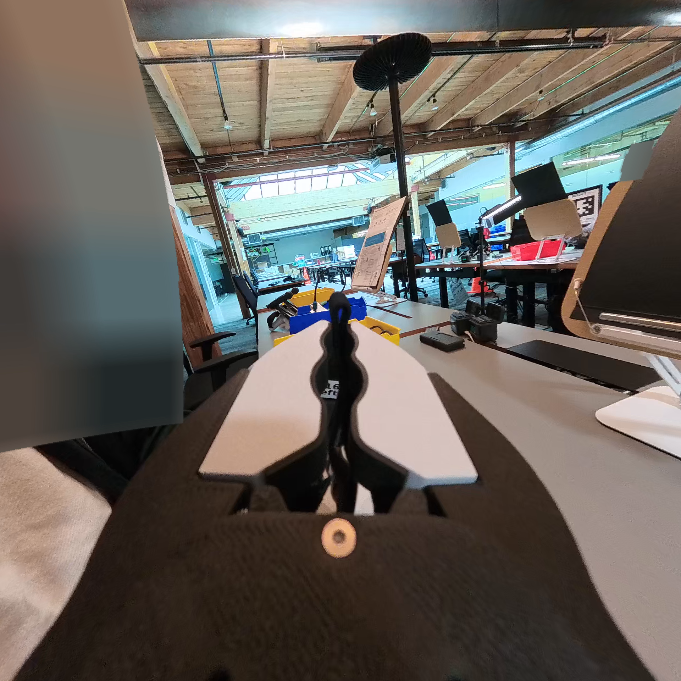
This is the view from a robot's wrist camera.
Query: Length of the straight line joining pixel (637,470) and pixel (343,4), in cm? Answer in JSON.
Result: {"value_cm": 277.7}
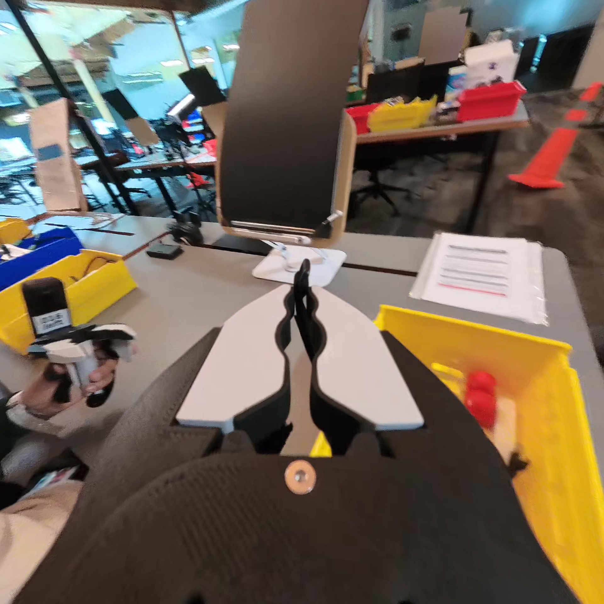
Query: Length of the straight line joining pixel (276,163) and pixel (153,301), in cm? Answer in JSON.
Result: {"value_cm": 47.9}
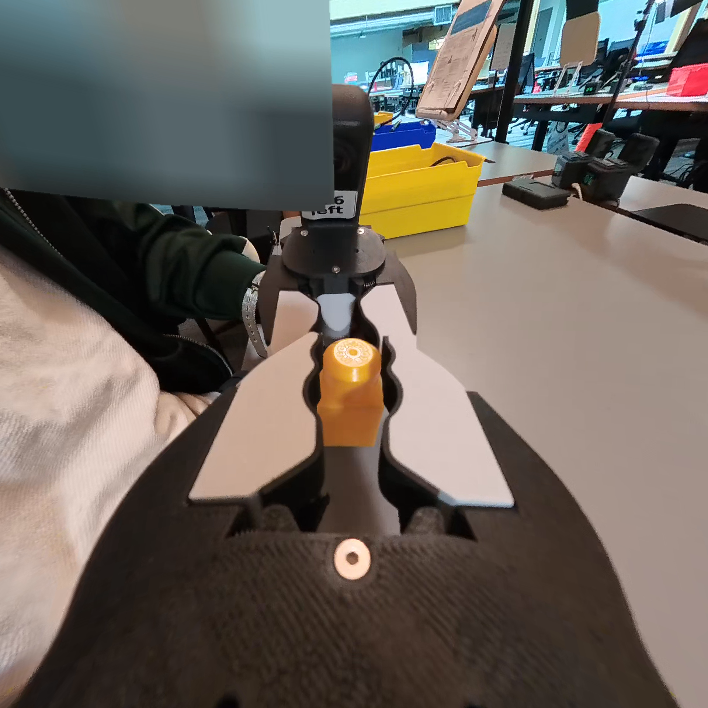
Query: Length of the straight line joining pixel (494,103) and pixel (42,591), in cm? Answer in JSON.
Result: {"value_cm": 492.9}
